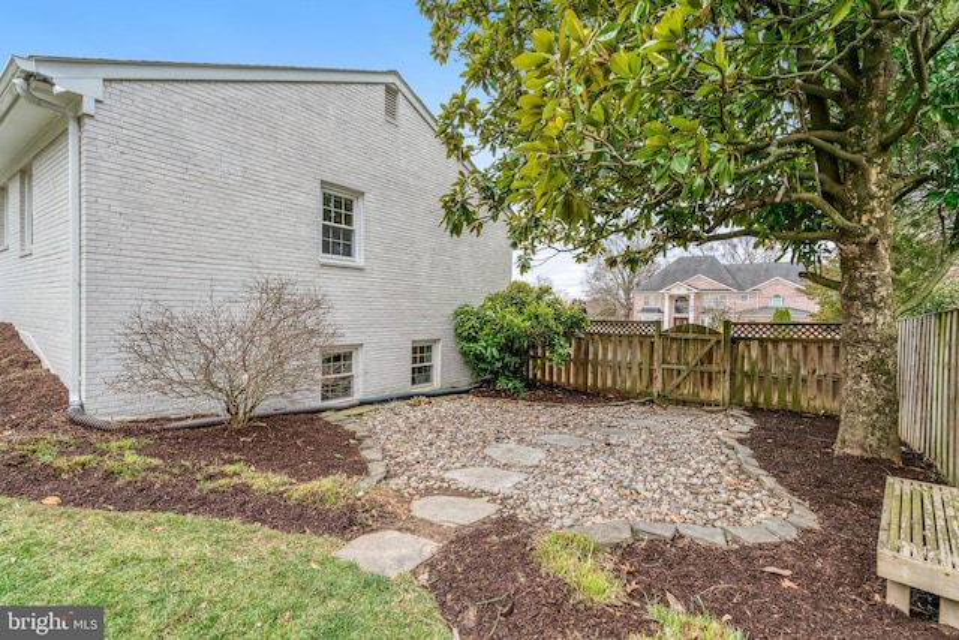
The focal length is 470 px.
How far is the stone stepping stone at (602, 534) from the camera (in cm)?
304.3
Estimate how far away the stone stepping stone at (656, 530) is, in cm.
312.1
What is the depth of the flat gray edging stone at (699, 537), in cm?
307.2
